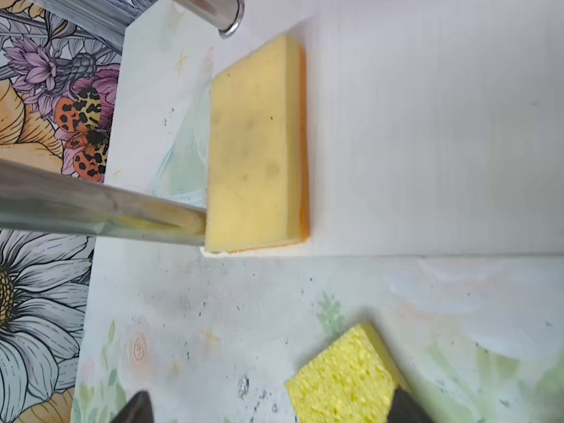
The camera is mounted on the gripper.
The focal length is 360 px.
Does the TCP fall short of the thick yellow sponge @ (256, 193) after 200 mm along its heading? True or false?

False.

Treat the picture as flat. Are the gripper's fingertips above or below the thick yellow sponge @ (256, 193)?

Below.

